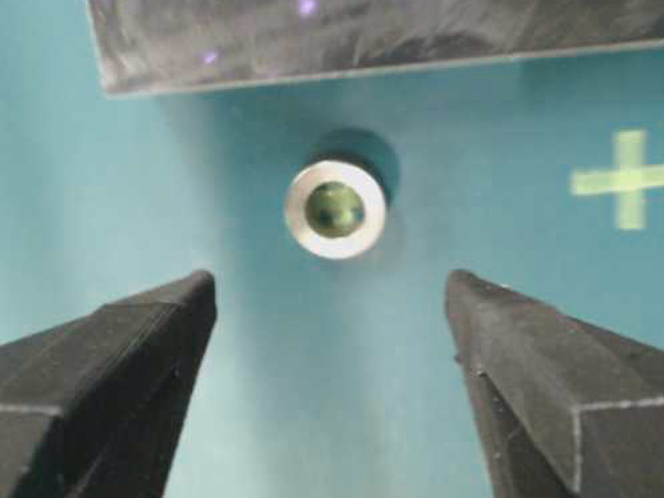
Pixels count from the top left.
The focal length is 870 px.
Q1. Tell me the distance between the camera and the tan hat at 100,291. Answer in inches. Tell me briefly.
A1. The camera can't see the tan hat from here.

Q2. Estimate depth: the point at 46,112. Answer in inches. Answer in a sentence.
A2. Judging by eye, the point at 46,112 is 8.7 inches from the camera.

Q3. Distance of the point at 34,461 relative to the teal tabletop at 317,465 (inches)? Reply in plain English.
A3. Straight-line distance, the teal tabletop at 317,465 to the point at 34,461: 6.7 inches.

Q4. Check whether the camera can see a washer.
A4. Yes.

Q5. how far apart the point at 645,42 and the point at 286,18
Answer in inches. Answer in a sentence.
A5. In the real scene, the point at 645,42 and the point at 286,18 are separated by 2.9 inches, point to point.

